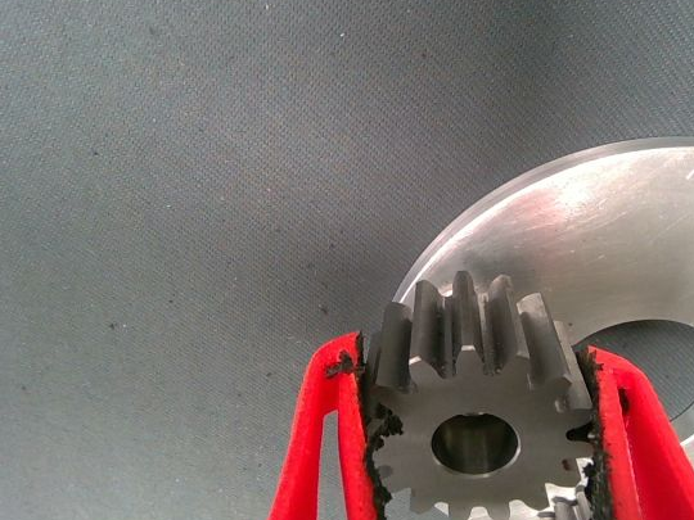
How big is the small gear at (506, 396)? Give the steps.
Physical size ≈ 3.6 cm
Edges: (368, 396), (589, 396)
Size in pixels = 589 − 368 = 221 px
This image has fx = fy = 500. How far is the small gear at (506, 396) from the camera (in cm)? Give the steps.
Distance from the camera = focal length × physical size / size in pixels = 500 × 3.6 / 221 = 8.1 cm
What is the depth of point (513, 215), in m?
0.114
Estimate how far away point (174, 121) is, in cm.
10.9
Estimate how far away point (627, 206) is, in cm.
11.1
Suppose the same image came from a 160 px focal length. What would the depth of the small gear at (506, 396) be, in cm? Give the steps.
Distance from the camera = focal length × physical size / size in pixels = 160 × 3.6 / 221 = 2.6 cm
